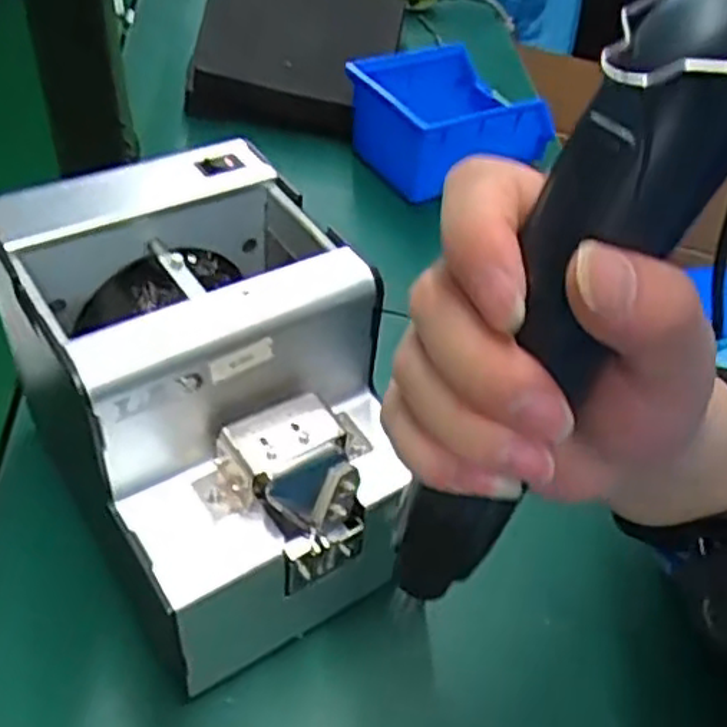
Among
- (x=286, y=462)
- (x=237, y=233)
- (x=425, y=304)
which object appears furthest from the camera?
(x=237, y=233)

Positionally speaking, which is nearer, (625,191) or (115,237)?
(625,191)

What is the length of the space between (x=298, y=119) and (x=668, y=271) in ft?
1.742

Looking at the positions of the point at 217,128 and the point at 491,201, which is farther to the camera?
the point at 217,128

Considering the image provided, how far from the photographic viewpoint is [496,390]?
20.4 centimetres

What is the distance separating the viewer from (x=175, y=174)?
37.0cm

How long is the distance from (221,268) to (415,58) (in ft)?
1.059

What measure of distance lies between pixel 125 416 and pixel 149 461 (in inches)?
1.10

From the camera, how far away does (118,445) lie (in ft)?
0.996

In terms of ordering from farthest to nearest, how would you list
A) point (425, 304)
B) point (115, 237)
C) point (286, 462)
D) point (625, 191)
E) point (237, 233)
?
point (237, 233), point (115, 237), point (286, 462), point (425, 304), point (625, 191)

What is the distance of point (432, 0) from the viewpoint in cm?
89.1

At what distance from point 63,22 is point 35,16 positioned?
0.58 inches

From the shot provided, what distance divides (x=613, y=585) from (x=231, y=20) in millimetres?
581

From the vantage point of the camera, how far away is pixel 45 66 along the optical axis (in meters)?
0.486

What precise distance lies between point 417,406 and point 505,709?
8.57 inches

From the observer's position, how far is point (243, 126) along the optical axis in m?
0.682

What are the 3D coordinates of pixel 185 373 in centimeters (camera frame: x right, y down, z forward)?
(-6.5, 0.4, 30.2)

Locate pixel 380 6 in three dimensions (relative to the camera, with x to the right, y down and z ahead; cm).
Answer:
(1.8, -36.8, 83.9)

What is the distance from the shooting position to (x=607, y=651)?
1.255 ft

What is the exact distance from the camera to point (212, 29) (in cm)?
72.7

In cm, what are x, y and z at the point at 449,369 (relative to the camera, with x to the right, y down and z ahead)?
(2.2, 0.1, 21.0)

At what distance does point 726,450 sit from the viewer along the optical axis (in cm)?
29.2

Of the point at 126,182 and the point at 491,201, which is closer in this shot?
the point at 491,201
